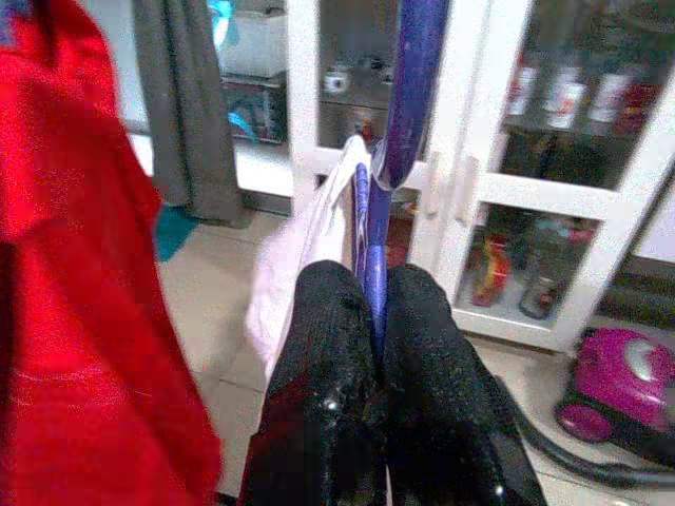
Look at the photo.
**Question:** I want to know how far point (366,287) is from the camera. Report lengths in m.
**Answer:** roughly 0.086 meters

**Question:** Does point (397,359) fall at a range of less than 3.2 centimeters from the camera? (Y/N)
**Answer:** N

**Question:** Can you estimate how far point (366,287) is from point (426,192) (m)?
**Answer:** roughly 0.792 meters

